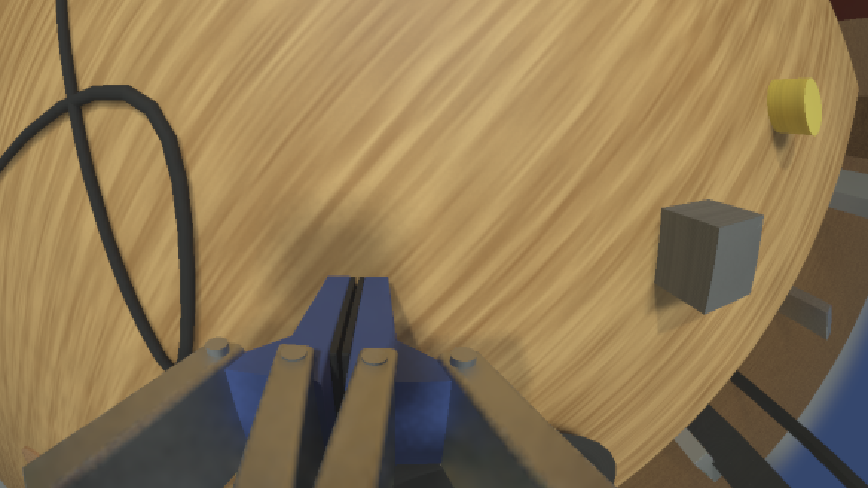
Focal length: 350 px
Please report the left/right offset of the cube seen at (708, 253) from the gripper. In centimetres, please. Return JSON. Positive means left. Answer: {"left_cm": -10.7}
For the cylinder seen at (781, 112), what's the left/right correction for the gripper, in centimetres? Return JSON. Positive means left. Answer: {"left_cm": -18.3}
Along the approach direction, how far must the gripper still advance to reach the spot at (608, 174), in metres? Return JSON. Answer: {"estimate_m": 0.005}
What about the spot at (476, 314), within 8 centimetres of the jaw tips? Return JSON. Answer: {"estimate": true}
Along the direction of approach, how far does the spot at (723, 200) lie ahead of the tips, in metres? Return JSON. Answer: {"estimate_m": 0.005}
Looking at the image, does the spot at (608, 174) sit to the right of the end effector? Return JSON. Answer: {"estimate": true}
